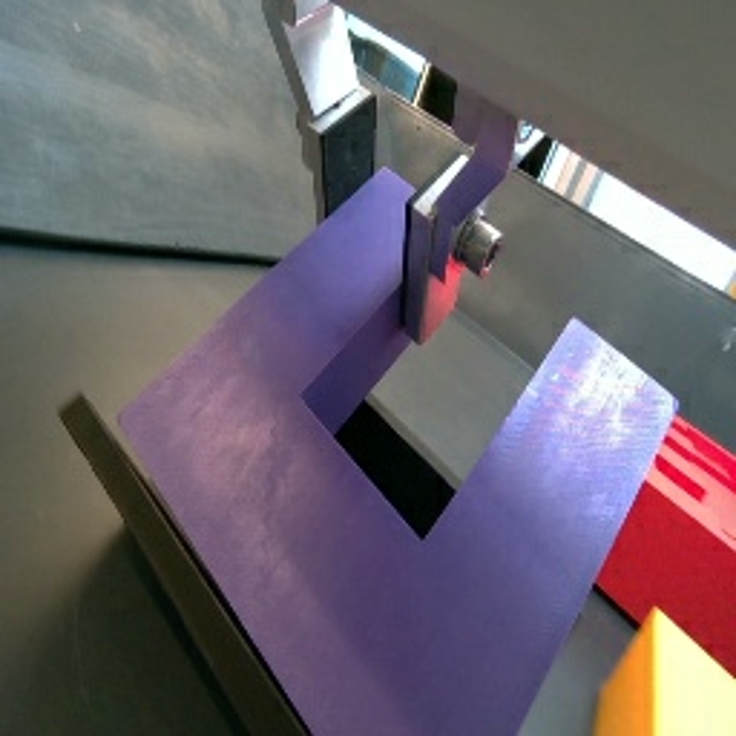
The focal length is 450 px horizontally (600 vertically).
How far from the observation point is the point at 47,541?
4.96 inches

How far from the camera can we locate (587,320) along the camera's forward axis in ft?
1.653

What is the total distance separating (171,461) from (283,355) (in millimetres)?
48

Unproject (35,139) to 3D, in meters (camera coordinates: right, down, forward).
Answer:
(-0.172, -0.091, 0.235)

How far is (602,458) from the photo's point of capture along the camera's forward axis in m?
0.150

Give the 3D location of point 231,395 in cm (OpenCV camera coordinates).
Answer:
(-4.7, 0.8, 16.3)

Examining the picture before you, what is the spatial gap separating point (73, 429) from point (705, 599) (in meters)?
0.266

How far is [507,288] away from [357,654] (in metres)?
0.472

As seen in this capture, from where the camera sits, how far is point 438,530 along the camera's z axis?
0.466 feet

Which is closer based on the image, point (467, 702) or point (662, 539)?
point (467, 702)

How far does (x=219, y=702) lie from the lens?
116mm

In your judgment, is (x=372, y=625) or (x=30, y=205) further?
(x=30, y=205)

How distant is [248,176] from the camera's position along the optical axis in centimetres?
36.4

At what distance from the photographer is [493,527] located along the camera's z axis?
0.461ft

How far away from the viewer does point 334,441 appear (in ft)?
0.512

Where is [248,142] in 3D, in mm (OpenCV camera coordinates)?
(-93, -141, 372)

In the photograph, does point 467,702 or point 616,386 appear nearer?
point 467,702

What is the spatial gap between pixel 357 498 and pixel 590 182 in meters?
0.554

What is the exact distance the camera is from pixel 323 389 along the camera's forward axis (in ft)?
0.574

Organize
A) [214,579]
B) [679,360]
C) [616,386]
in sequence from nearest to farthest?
[214,579], [616,386], [679,360]

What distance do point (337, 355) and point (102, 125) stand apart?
0.204 m

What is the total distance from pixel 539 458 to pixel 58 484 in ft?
0.512

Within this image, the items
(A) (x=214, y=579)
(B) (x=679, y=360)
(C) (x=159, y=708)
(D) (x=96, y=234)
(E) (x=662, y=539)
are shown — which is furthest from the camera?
(B) (x=679, y=360)
